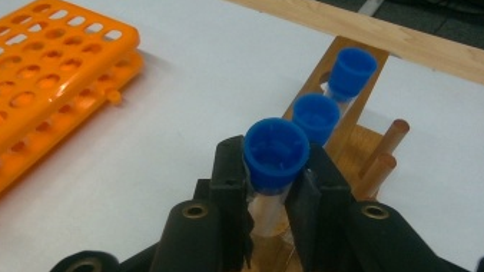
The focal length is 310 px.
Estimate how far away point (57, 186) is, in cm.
23.3
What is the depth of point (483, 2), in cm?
155.9
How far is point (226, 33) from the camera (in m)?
0.349
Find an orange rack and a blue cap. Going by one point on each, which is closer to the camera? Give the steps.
Orange rack: pixel (27, 73), depth ≈ 24.3 cm
Blue cap: pixel (277, 146), depth ≈ 8.9 cm
Compare the depths: 8.9 < 24.3
Closer: blue cap
